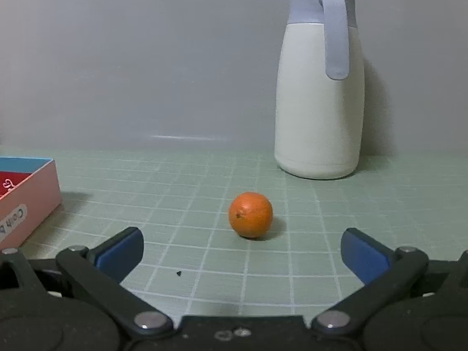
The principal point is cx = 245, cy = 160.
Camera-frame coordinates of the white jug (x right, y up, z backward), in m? 0.103, 0.066, -0.384
